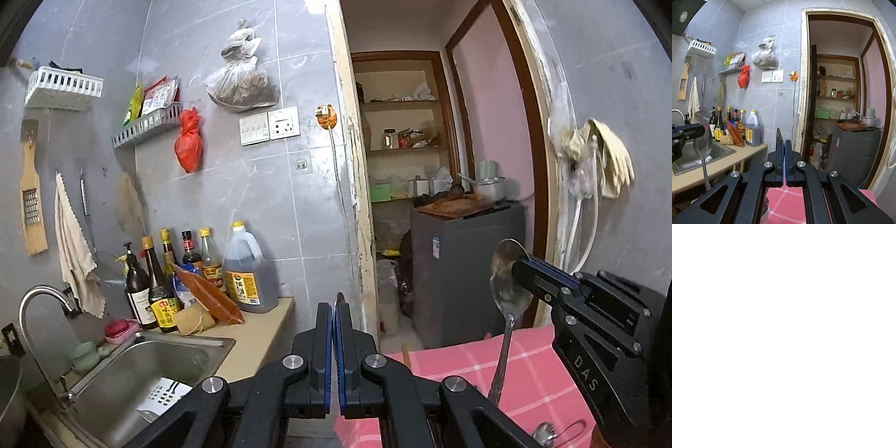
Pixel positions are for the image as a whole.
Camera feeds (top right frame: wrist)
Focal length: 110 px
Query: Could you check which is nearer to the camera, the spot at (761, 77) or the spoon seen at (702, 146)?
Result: The spoon seen at (702, 146).
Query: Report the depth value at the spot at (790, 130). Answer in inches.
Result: 27.5 in.
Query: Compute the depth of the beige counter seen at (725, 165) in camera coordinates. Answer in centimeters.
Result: 41.1 cm.
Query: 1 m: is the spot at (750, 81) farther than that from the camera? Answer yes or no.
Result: No.
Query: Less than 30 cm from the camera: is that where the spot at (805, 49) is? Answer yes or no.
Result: No.
